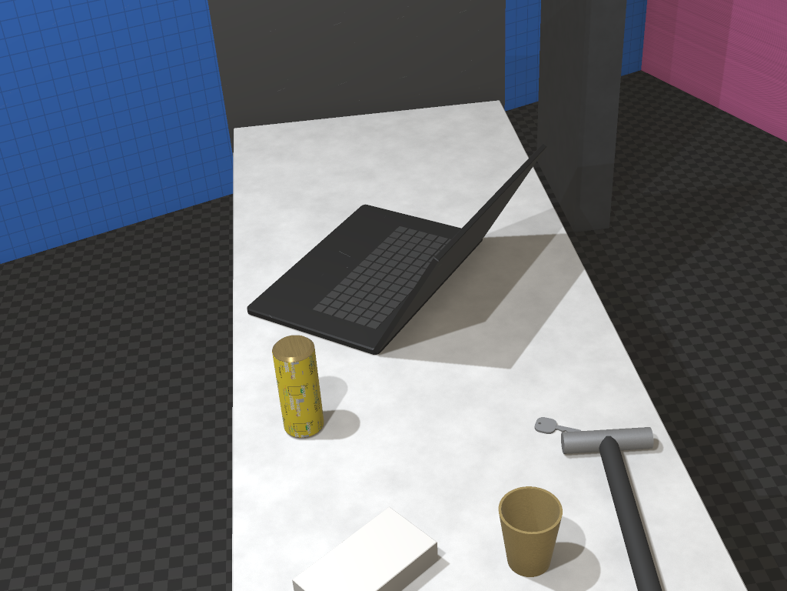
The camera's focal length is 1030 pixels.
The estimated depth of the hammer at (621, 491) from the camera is 1.20 meters.
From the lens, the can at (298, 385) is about 1.28 meters away.
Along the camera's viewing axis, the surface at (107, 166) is 3.48 meters out.
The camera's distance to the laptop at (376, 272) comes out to 1.62 meters.
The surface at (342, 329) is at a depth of 1.50 meters.
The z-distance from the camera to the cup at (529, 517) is 1.15 meters.
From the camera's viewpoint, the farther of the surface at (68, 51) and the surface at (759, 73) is the surface at (759, 73).
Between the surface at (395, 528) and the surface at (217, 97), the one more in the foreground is the surface at (395, 528).
